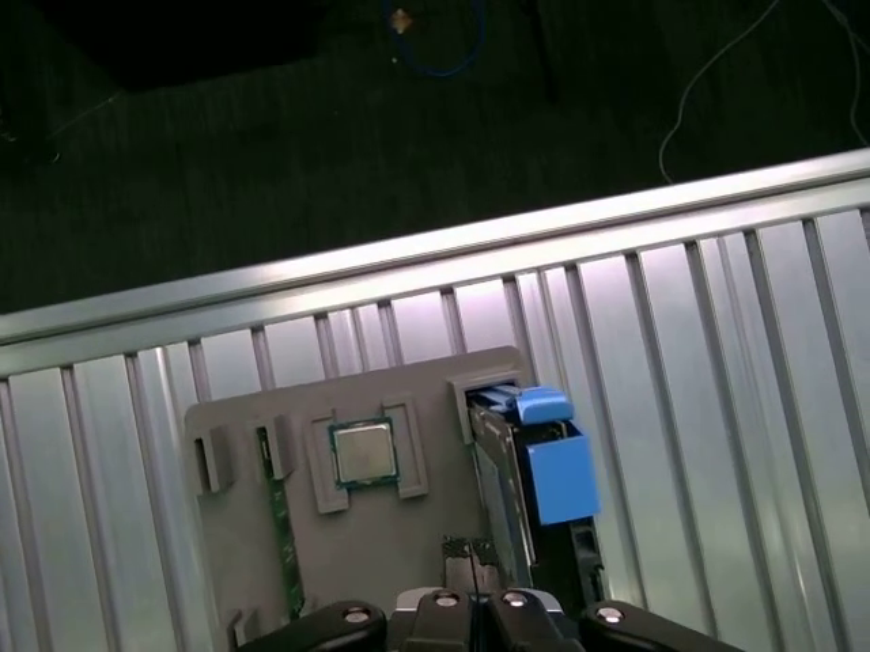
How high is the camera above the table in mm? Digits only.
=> 330
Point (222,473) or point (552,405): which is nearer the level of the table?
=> point (222,473)
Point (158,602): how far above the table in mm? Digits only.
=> 0
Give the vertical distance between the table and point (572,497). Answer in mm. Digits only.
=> 156
